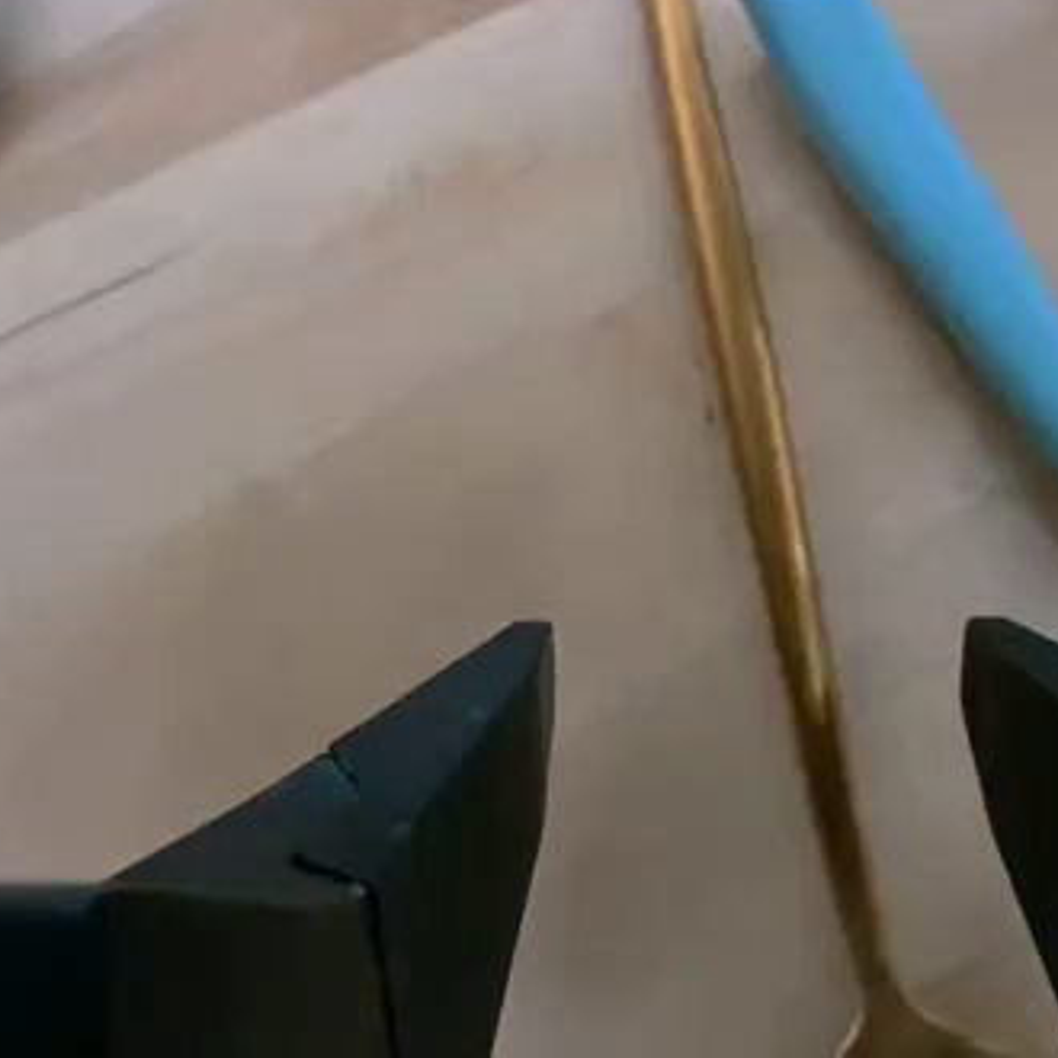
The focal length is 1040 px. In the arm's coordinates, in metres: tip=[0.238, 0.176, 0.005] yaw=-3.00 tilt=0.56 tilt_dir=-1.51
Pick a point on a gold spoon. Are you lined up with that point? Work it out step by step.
Gold spoon: at (771, 463)
Spot straight below the gripper: (756, 674)
Gap right in the picture ≈ 0.002 m
Gap up in the picture ≈ 0.024 m
Picture right, in the arm's axes = (cos(yaw), sin(yaw)) = (cos(-3.00), sin(-3.00)) = (-0.990, -0.141)
Picture up, in the arm's axes = (-sin(yaw), cos(yaw)) = (0.141, -0.990)
Move = gap right × picture right + gap up × picture up = 0.002 × (-0.990, -0.141) + 0.024 × (0.141, -0.990) = (0.001, -0.024) m
Goal = tip + move = (0.238, 0.176) + (0.001, -0.024) = (0.239, 0.152) m
Distance to move = √(0.001² + (-0.024)²) = 0.024 m
Lined up (within 0.02 m)? 0.024 ≥ 0.02, so no
